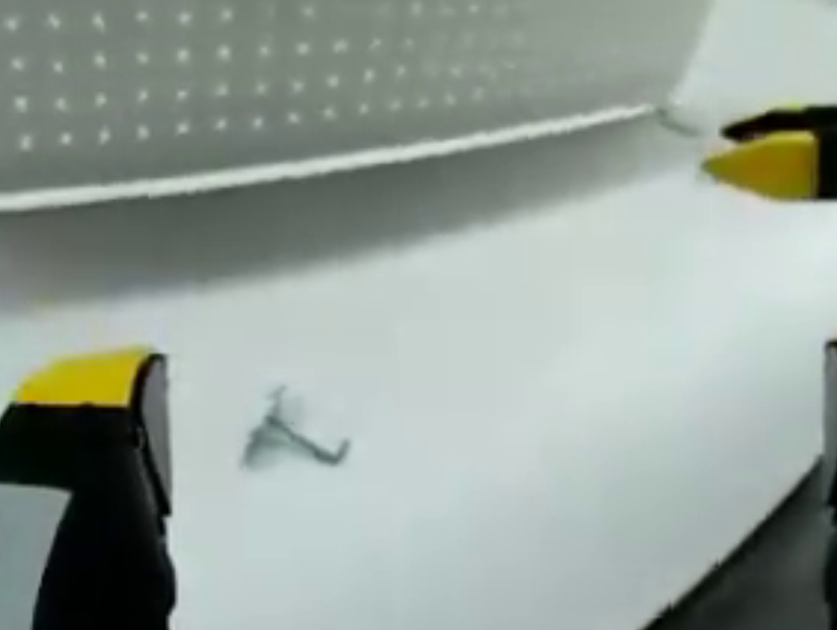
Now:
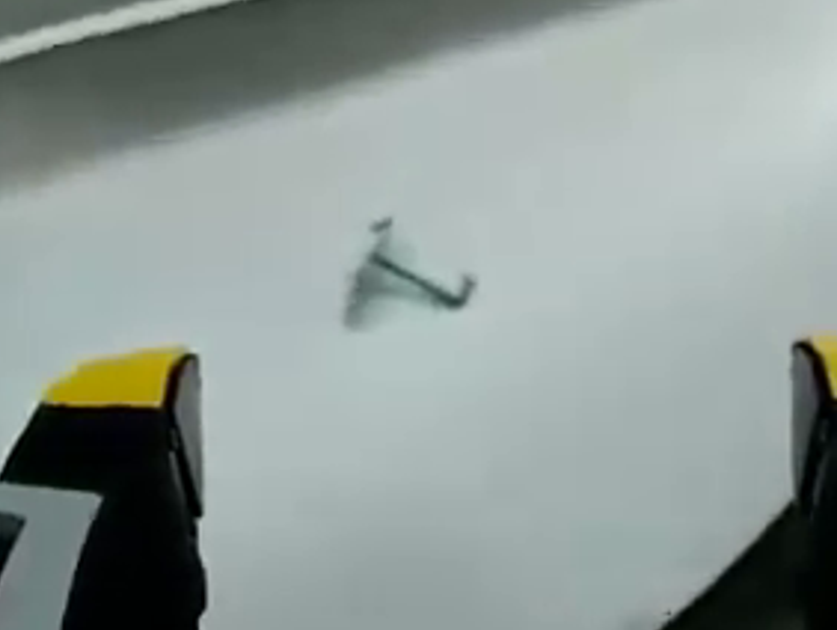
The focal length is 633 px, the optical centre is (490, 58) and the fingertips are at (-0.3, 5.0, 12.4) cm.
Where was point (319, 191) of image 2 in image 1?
[236, 359]
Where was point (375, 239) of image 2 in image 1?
[271, 403]
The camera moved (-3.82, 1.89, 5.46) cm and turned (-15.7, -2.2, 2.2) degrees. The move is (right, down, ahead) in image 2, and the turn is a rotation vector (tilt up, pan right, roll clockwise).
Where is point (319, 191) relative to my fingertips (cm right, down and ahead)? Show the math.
In image 1: (236, 359)
Lens distortion: too large to triangulate
Estimated depth ~ 25.6 cm
Right of the camera ~ -7.2 cm
Down from the camera ~ 5.6 cm
From the fingertips = (right, down, depth) - fingertips = (-7.2, 5.6, 25.6) - (-0.3, 5.0, 12.4) = (-6.9, 0.6, 13.2) cm
Between the fingers? no
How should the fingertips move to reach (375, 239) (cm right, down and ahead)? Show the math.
In image 1: (271, 403)
Lens distortion: too large to triangulate
Estimated depth ~ 24.4 cm
Right of the camera ~ -4.6 cm
Down from the camera ~ 7.3 cm
From the fingertips = (right, down, depth) - fingertips = (-4.6, 7.3, 24.4) - (-0.3, 5.0, 12.4) = (-4.3, 2.3, 12.0) cm
Between the fingers? no
